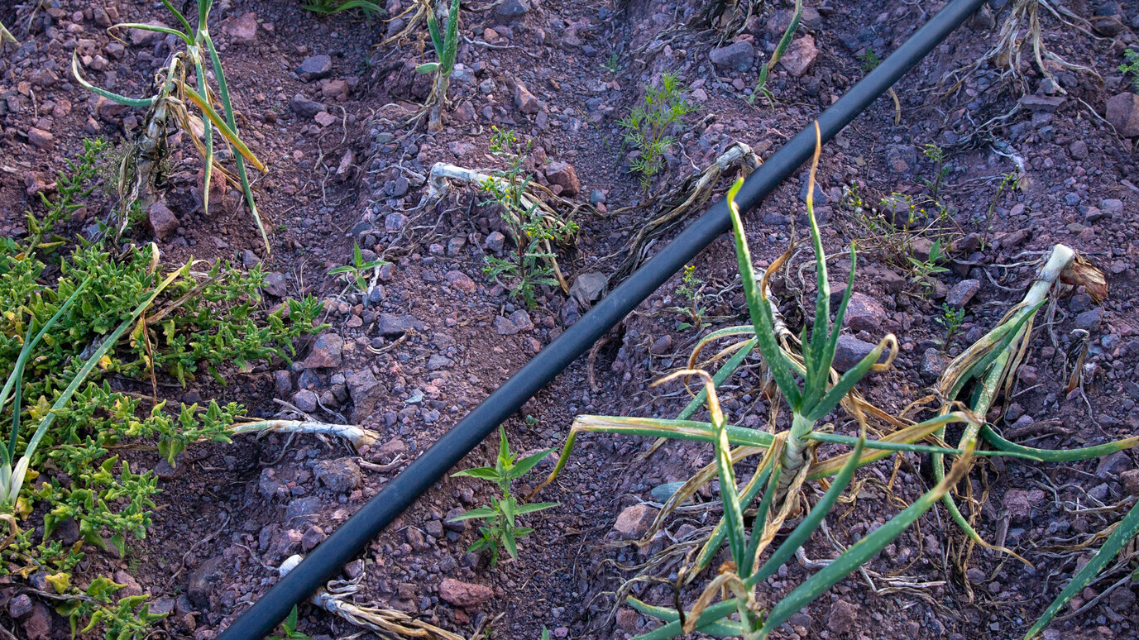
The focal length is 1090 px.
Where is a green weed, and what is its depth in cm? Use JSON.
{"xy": [523, 225], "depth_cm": 56.4}
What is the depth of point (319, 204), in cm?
60.0
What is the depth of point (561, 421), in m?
0.520
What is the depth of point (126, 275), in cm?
51.4
